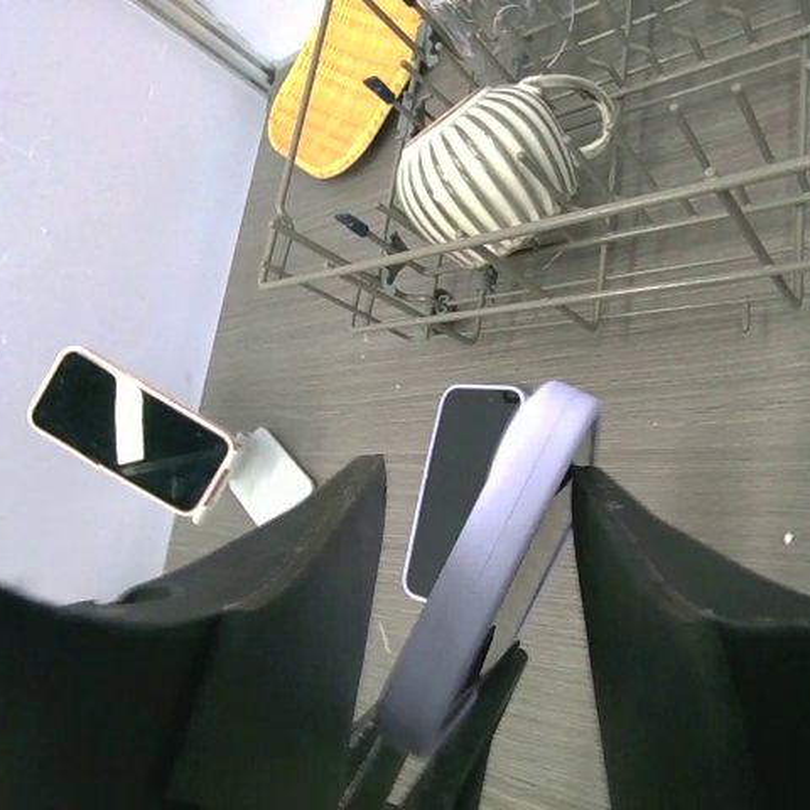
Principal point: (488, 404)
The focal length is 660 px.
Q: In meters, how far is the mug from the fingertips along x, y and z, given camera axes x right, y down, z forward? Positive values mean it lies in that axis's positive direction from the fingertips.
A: [-0.005, -0.137, 0.189]
